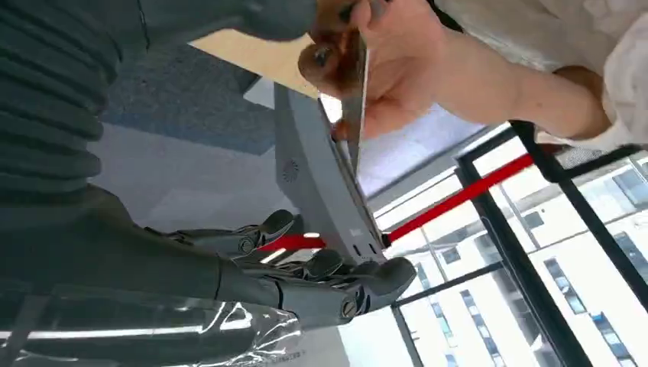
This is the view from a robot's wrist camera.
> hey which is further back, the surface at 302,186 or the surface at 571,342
Of the surface at 302,186 and the surface at 571,342, the more distant from the viewpoint is the surface at 571,342.
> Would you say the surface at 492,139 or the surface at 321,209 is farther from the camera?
Depth comparison of the surface at 492,139 and the surface at 321,209: the farther is the surface at 492,139.
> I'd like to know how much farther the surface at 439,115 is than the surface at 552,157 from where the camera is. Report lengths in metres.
The range offset of the surface at 439,115 beyond the surface at 552,157 is 1.54 meters.
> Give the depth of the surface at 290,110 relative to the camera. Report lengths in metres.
The camera sees the surface at 290,110 at a depth of 1.40 meters.
